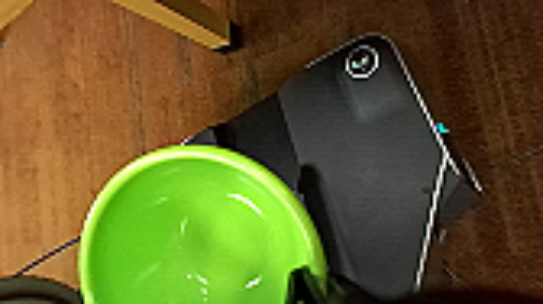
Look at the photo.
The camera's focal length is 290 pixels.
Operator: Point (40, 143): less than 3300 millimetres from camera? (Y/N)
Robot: Y
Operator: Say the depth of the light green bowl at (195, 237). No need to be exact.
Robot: 166 millimetres
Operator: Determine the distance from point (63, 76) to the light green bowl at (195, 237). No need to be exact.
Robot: 1810 millimetres
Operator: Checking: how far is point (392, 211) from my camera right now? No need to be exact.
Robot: 447 millimetres
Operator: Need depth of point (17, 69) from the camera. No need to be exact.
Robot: 1854 millimetres
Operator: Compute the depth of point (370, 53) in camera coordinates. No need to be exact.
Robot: 483 millimetres
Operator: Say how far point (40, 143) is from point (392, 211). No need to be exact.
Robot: 1967 millimetres
